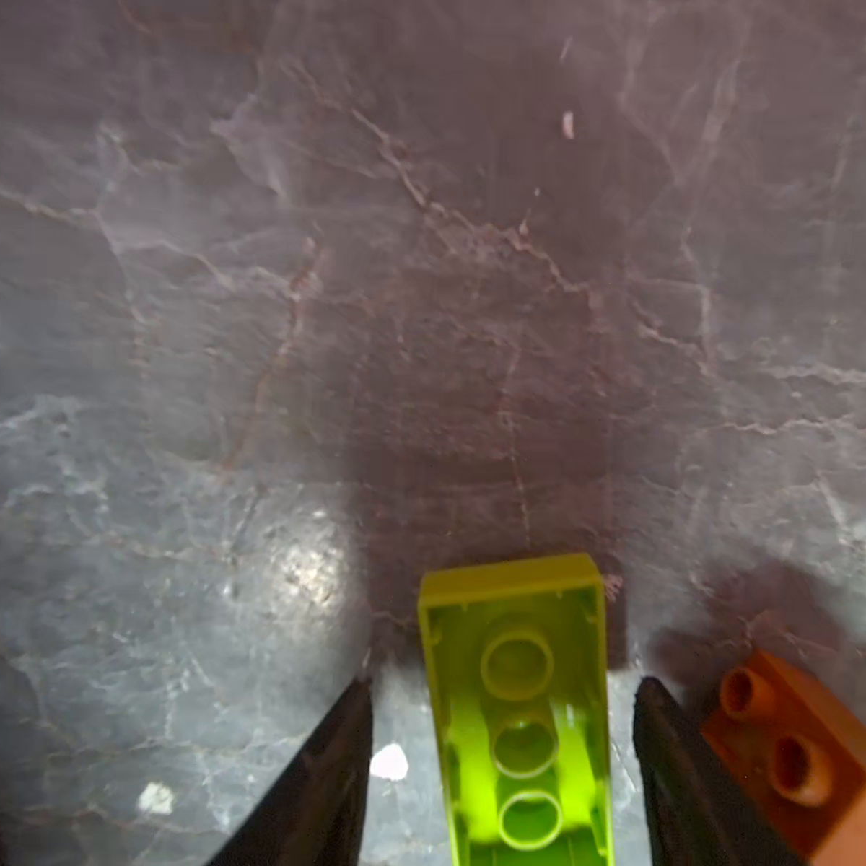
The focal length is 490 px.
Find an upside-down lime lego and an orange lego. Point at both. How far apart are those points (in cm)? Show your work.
Upside-down lime lego: pixel (513, 713), depth ~ 9.0 cm
Orange lego: pixel (812, 766), depth ~ 8.1 cm
Offset across the image ~ 5.0 cm
Depth offset = 9.0 - 8.1 = 0.9 cm
Straight-line distance = sqrt(offset across the image**2 + depth offset**2) = sqrt(5.0**2 + 0.9**2) = 5.1 cm
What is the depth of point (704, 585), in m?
0.101
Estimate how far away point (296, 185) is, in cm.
8.0
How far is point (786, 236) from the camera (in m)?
0.087
